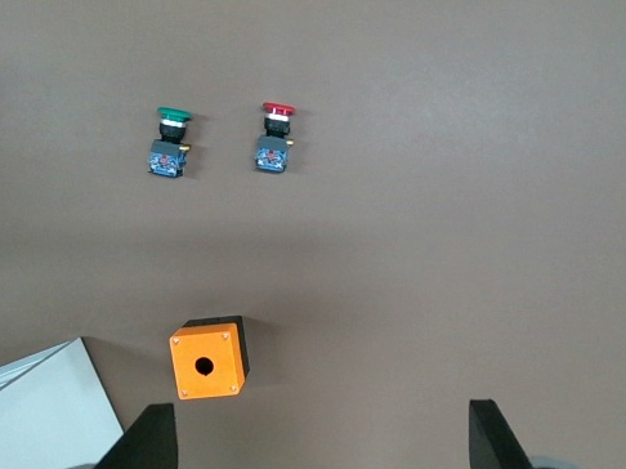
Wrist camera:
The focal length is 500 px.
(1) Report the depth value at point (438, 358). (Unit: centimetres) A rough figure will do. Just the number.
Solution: 63
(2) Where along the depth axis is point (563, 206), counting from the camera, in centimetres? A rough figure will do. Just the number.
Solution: 59
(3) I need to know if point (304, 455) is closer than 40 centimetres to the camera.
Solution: No.
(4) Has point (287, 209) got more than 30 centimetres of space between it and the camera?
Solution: Yes.
